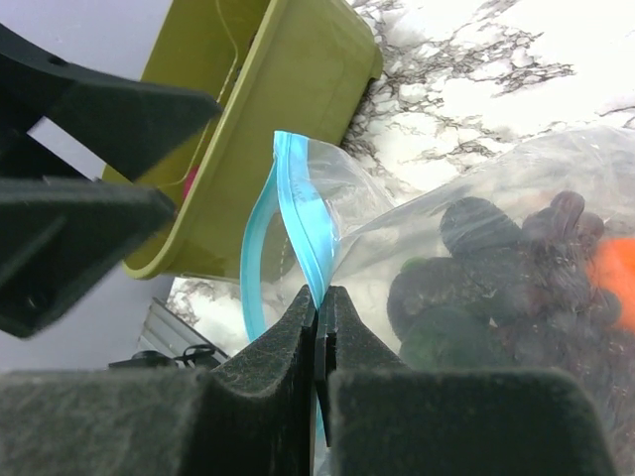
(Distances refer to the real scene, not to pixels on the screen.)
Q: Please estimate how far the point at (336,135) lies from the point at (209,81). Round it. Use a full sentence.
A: As the crow flies, the point at (336,135) to the point at (209,81) is 25 centimetres.
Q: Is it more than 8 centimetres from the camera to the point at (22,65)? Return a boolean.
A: True
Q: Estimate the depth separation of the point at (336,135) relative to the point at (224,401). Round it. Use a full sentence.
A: Depth-wise, the point at (336,135) exceeds the point at (224,401) by 45 centimetres.
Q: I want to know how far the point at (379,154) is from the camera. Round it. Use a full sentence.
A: Relative to the camera, the point at (379,154) sits at a depth of 47 centimetres.
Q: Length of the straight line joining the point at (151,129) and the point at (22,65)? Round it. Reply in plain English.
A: Straight-line distance, the point at (151,129) to the point at (22,65): 6 centimetres.
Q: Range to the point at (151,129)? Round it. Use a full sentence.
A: The depth at the point at (151,129) is 22 centimetres.
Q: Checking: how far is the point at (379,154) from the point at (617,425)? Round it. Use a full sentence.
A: The Euclidean distance from the point at (379,154) to the point at (617,425) measures 33 centimetres.
